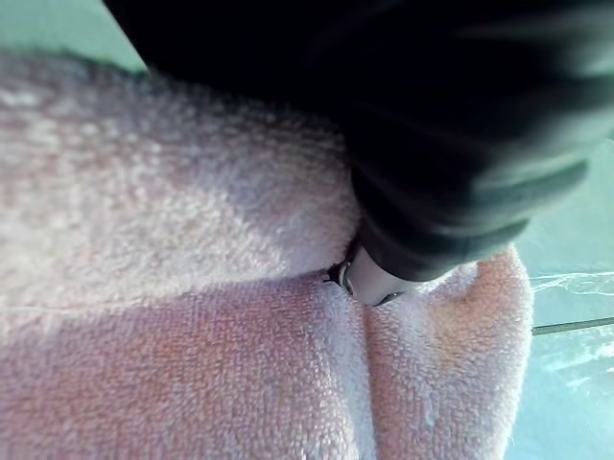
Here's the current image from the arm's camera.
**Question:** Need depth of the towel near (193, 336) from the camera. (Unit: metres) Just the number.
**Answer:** 0.089

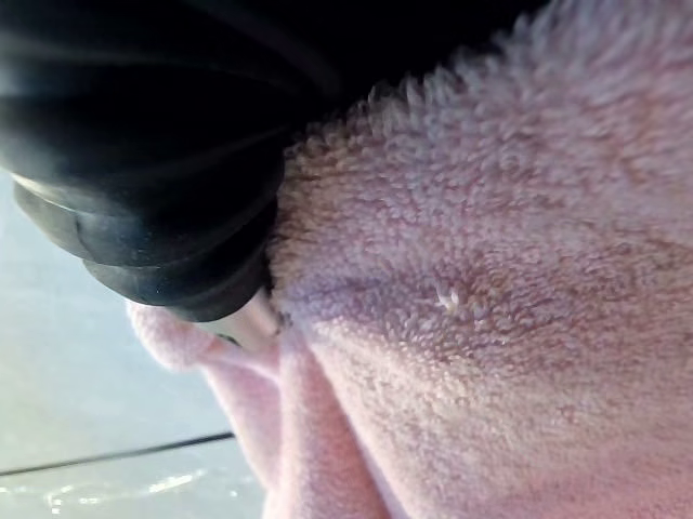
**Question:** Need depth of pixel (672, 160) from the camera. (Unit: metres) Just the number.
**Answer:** 0.074

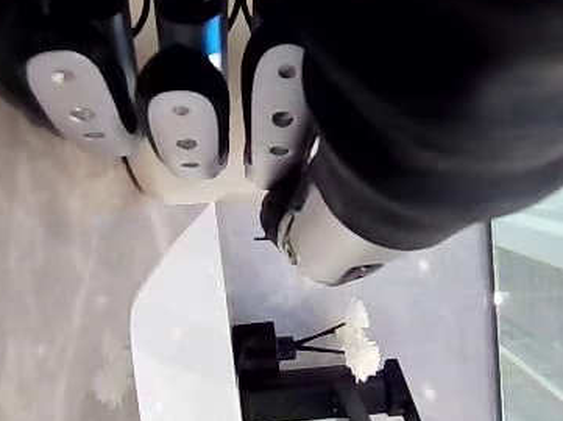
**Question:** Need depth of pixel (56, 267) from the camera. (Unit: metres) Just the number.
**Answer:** 0.111

